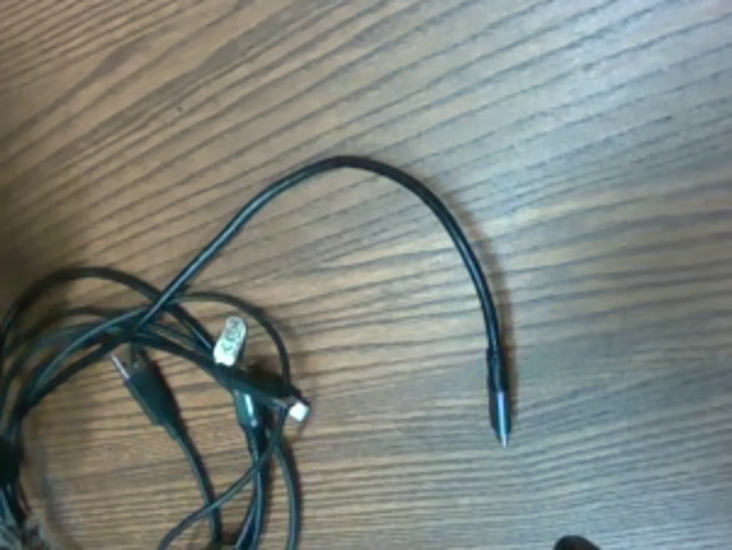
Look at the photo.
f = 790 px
Q: Can you tell how far the spot at pixel (638, 524) is from the camera?
A: ~31.4 cm.
Q: The spot at pixel (730, 422) and the spot at pixel (151, 220): distance?
A: ~25.4 cm.
Q: How much is the distance from the spot at pixel (341, 52) to the spot at pixel (638, 524)?
A: ~22.1 cm.
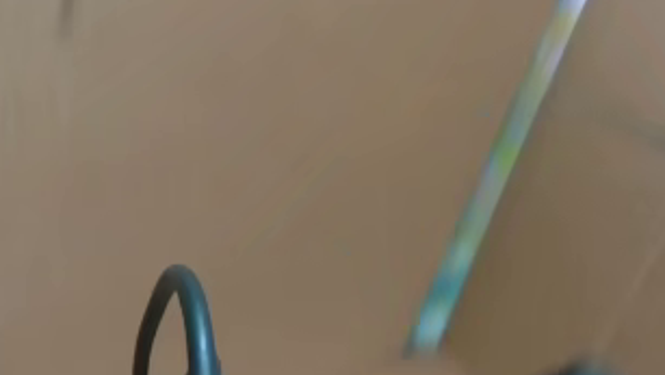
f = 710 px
Q: Can you tell how far the spot at pixel (427, 24) is from the camera?
A: ~79.3 cm.
Q: The spot at pixel (427, 24) and the spot at pixel (588, 40): distance?
A: ~24.9 cm.
Q: How much is the distance from the spot at pixel (570, 79) to the spot at pixel (501, 63)?
A: ~9.2 cm.
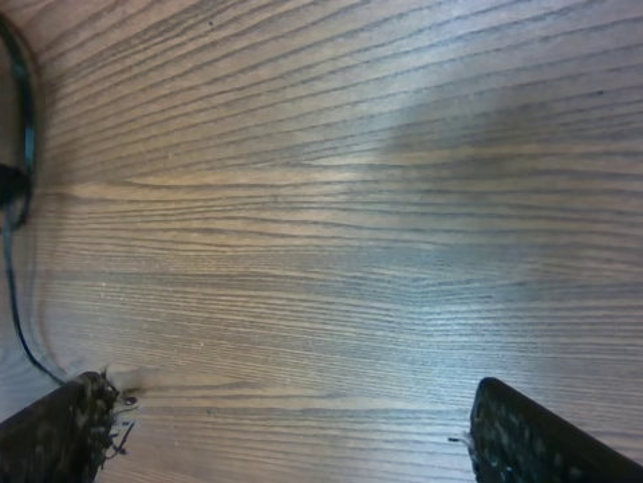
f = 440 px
Q: Can you tell how far the spot at pixel (486, 145) is from the camera?
A: ~21.9 cm.
Q: The spot at pixel (26, 144) and the spot at pixel (60, 42): distance?
A: ~8.9 cm.
Q: How much is the distance from the spot at pixel (486, 145) to the spot at pixel (568, 54)?
A: ~5.0 cm.
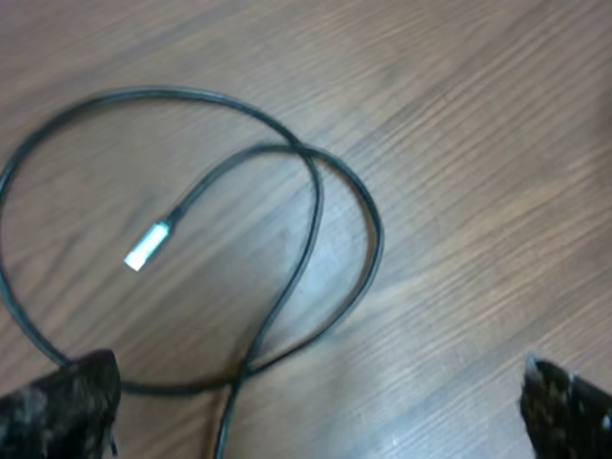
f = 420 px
Q: Can you tell how far the spot at pixel (41, 189) is from the camera?
A: ~25.1 cm.
Q: The spot at pixel (533, 200) and the spot at pixel (550, 226): distance?
A: ~2.1 cm.
Q: How much is the distance from the spot at pixel (41, 189) to the spot at pixel (565, 244)?
A: ~33.6 cm.
